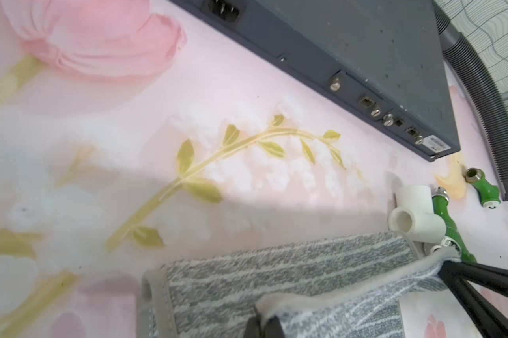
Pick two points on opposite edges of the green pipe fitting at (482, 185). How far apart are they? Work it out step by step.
Real size ≈ 8.1 cm
Endpoints: (471, 168), (496, 206)
Size in the image = √((496 − 471)² + (206 − 168)²) = 45 px
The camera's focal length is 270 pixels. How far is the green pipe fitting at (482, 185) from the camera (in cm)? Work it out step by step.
Depth = focal length × real size / size in the image = 270 × 8.1 / 45 = 48.6 cm
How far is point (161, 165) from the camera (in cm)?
18.7
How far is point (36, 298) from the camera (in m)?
0.14
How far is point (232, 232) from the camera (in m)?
0.20
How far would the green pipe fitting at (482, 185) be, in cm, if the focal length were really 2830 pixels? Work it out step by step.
Depth = focal length × real size / size in the image = 2830 × 8.1 / 45 = 509.4 cm
